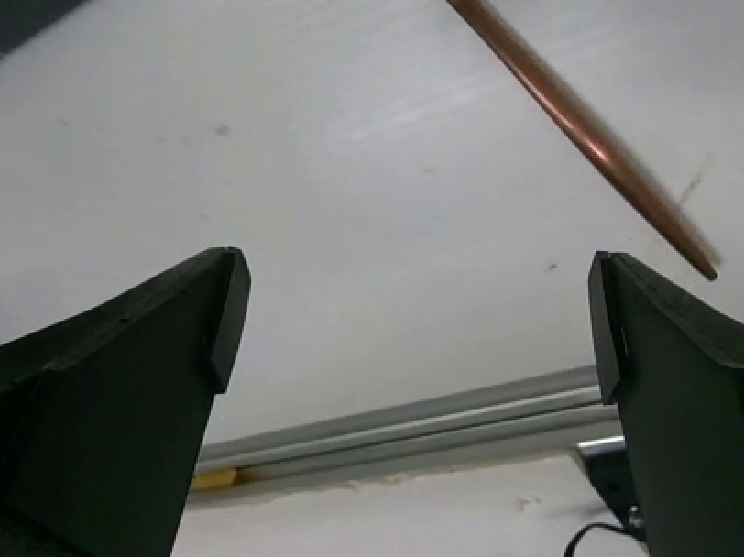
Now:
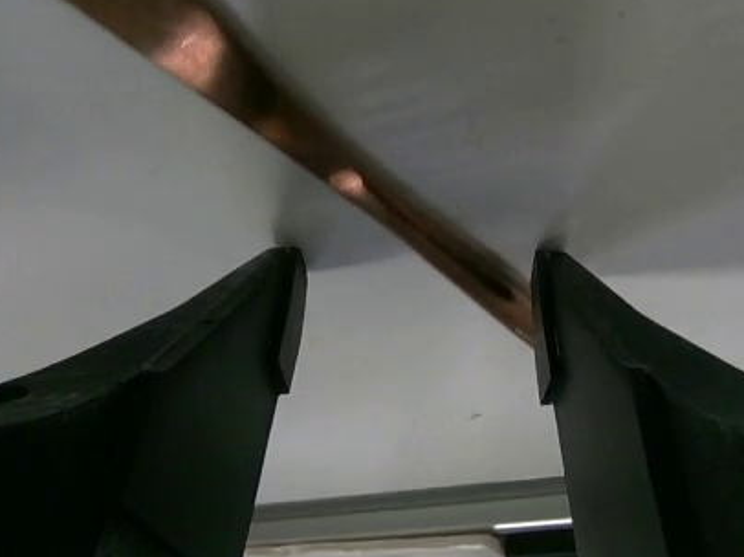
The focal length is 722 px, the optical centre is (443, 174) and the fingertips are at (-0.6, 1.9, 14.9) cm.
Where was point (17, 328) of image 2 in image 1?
[238, 168]
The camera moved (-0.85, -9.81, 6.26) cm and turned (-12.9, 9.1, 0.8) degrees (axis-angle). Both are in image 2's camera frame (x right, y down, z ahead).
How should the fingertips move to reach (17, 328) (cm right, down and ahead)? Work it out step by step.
Same point in image 1: (238, 168)
Lens distortion: small
Corrected for the turn = (238, 168) rotated by (12.9, -9.1, -0.8) degrees = (97, 0)
Parallax in y = 0 - 328 = -328 px
Pixels from centre = 0 - 174 = -174 px
Depth = (focal length * move down - pixels from centre * move ahead) / parallax = (722 * (-9.81) - (-174) * 6.26) / (-328) = (-7082.82 - (-1089.24)) / (-328) = -5993.58 / (-328) = 18.3 cm
Right of the camera = (x - centre x) * depth / focal length = (17 - 443) * 18.3 / 722 = -10.8 cm
Down from the camera = (y - centre y) * depth / focal length = (328 - 174) * 18.3 / 722 = 3.9 cm
Offset = (right, down, depth) - fingertips = (-10.8, 3.9, 18.3) - (-0.6, 1.9, 14.9) = (-10.2, 2.0, 3.4) cm
Would closing now pinch that exact spot? no
